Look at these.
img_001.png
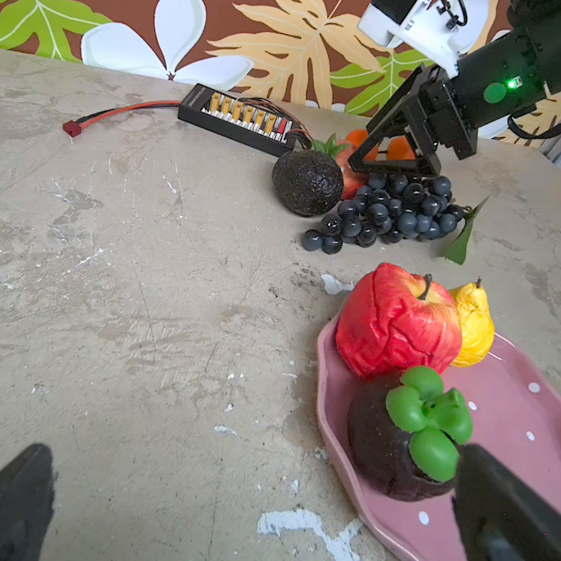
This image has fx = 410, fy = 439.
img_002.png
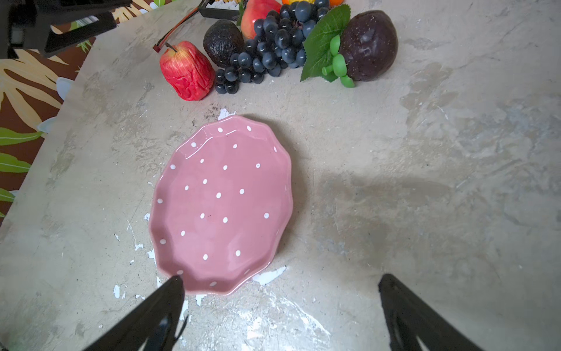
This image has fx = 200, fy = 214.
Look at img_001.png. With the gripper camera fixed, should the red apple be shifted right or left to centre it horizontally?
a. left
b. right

a.

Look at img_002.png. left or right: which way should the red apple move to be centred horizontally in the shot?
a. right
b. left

a.

